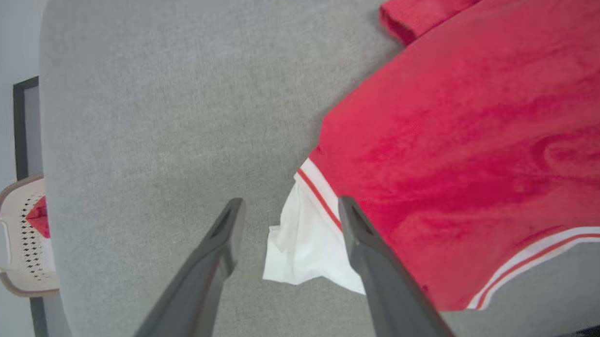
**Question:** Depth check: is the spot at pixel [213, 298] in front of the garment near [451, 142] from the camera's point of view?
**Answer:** yes

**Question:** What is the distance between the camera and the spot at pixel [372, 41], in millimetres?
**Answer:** The depth is 207 millimetres.

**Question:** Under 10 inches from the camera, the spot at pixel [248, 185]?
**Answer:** yes

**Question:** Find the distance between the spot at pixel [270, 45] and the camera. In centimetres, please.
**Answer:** Roughly 22 centimetres.

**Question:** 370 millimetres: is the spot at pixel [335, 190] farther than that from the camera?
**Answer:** no

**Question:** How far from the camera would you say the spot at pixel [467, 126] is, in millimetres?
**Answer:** That's 167 millimetres.

